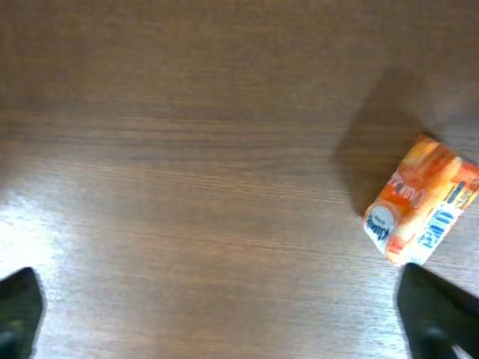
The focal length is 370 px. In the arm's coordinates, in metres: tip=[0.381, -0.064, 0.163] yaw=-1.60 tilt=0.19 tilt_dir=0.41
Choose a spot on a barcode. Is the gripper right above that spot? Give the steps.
Barcode: at (442, 218)
Where the gripper would land: (241, 135)
Offset right in the image ≈ 0.118 m
Offset up in the image ≈ -0.033 m
Image right, in the arm's axes = (cos(yaw), sin(yaw)) = (cos(-1.60), sin(-1.60)) = (-0.029, -1.000)
Image up, in the arm's axes = (-sin(yaw), cos(yaw)) = (1.000, -0.029)
Move = offset right · image right + offset up · image up = 0.118 · (-0.029, -1.000) + (-0.033) · (1.000, -0.029) = (-0.036, -0.117) m
Target = tip + move = (0.381, -0.064) + (-0.036, -0.117) = (0.345, -0.181) m
Length of the move = √((-0.036)² + (-0.117)²) = 0.122 m
Lined up (within 0.02 m)? 0.122 ≥ 0.02, so no
